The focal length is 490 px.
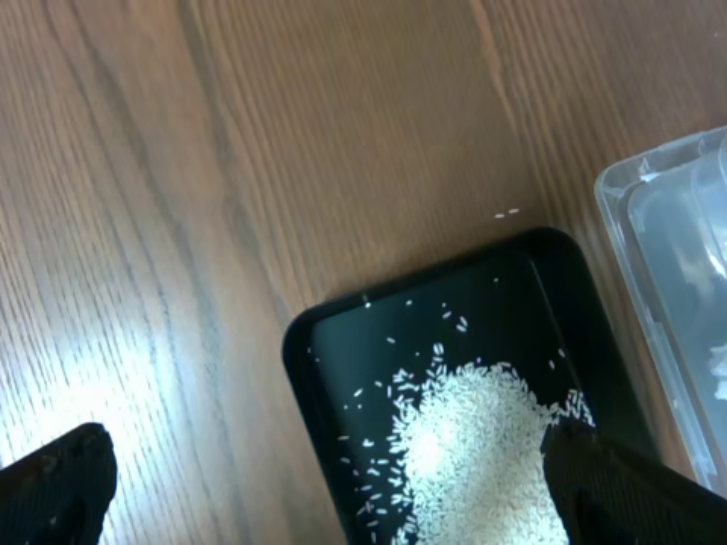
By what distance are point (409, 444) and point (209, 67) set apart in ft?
0.911

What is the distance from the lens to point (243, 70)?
1.052ft

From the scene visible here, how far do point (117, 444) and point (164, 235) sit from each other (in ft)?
0.437

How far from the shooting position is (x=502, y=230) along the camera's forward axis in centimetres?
33.6

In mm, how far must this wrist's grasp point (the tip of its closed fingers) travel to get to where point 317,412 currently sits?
221

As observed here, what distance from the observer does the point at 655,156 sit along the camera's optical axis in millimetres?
343

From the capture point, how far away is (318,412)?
308mm

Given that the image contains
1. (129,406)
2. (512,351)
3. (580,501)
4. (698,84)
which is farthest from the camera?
(698,84)

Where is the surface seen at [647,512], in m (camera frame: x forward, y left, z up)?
(0.070, -0.039, -0.033)

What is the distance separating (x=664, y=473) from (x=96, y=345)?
0.306m

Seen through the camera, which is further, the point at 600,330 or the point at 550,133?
the point at 550,133

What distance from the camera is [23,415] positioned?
0.285m

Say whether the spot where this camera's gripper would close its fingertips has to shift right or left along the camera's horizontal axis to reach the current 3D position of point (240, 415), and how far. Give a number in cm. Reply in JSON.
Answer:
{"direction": "left", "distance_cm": 7.0}

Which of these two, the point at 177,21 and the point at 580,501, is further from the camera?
the point at 177,21

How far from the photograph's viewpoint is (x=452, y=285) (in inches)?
12.82

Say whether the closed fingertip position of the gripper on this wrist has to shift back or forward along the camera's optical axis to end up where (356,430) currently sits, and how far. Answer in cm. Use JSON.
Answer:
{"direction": "forward", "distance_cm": 21.6}

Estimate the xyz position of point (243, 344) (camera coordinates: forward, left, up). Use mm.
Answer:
(307, 77, -46)

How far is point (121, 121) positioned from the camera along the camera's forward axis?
307mm

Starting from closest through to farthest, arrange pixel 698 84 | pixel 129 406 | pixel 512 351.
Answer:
pixel 129 406 < pixel 512 351 < pixel 698 84

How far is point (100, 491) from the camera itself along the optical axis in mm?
86

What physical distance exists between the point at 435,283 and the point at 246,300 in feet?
0.402

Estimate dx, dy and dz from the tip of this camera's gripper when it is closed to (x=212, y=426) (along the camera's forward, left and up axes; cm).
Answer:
(20.6, 8.6, -6.2)

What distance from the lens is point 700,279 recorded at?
0.324 m

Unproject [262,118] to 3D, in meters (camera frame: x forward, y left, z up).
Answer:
(0.320, 0.067, 0.101)

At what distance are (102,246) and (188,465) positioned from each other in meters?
0.148

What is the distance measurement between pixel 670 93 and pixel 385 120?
20.5 cm
